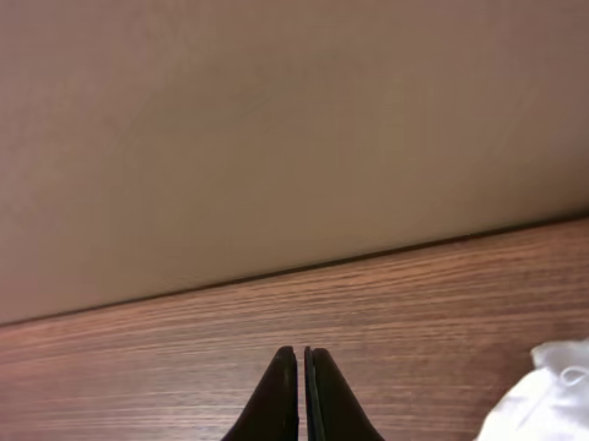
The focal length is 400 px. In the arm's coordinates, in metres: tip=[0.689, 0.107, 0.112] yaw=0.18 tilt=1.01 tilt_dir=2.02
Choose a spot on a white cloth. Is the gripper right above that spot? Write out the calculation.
White cloth: pixel (573, 403)
Spot straight below the gripper: (405, 408)
Offset right in the picture ≈ 0.067 m
Offset up in the picture ≈ -0.002 m
Picture right, in the arm's axes = (cos(yaw), sin(yaw)) = (cos(0.18), sin(0.18)) = (0.984, 0.179)
Picture up, in the arm's axes = (-sin(yaw), cos(yaw)) = (-0.179, 0.984)
Move = offset right × picture right + offset up × picture up = 0.067 × (0.984, 0.179) + (-0.002) × (-0.179, 0.984) = (0.066, 0.010) m
Target = tip + move = (0.689, 0.107) + (0.066, 0.010) = (0.755, 0.117) m
Distance to move = √(0.066² + 0.010²) = 0.067 m
Lined up (within 0.02 m)? 0.067 ≥ 0.02, so no
